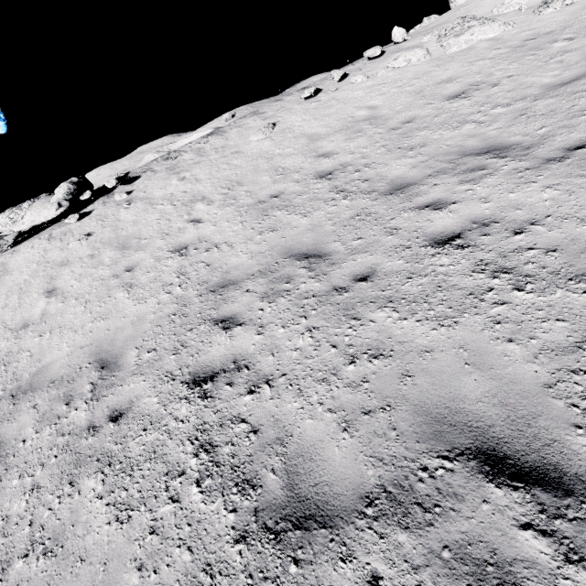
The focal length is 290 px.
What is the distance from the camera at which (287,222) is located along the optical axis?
21.9 feet

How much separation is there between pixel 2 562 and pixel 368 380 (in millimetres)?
4477

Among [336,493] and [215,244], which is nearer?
[336,493]

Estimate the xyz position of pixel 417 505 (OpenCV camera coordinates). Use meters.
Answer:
(0.95, 1.64, 2.25)

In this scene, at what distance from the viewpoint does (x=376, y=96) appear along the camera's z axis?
9.62 meters

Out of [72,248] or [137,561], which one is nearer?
[137,561]

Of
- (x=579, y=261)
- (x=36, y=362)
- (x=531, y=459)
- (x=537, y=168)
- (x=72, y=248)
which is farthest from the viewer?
(x=72, y=248)

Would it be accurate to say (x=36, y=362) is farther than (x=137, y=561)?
Yes

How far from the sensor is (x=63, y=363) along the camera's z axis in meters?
5.71

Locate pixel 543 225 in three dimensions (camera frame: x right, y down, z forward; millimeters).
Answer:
(3310, -890, 3873)

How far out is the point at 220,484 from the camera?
2969 mm

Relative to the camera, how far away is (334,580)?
83.2 inches

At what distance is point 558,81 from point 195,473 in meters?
10.1

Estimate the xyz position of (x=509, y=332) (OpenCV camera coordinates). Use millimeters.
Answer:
(2240, 412, 3031)

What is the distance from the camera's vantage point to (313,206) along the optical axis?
6840mm

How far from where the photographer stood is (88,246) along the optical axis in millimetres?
8766

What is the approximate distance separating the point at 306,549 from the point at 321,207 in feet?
19.6

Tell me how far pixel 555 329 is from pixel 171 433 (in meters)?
4.38

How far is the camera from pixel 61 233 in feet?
32.3

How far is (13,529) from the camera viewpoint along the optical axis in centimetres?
345

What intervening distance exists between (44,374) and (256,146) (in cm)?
899

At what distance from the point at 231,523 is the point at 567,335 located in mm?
3590

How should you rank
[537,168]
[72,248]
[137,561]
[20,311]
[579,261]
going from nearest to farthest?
[137,561] < [579,261] < [537,168] < [20,311] < [72,248]
